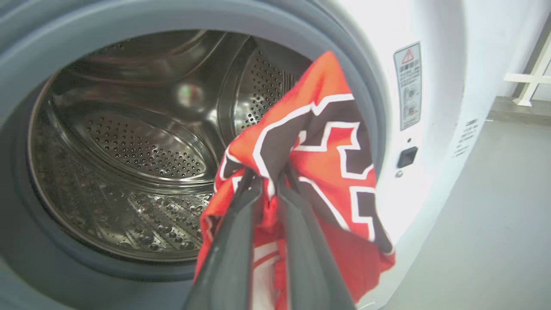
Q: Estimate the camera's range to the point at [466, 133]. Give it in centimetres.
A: 21.1 centimetres.
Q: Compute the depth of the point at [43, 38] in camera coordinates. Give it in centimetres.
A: 9.1 centimetres.
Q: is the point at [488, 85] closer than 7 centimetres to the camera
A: No.
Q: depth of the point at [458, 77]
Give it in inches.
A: 7.0 inches.
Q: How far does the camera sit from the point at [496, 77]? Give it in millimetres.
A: 169 millimetres.
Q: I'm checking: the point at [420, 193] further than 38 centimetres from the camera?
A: No.
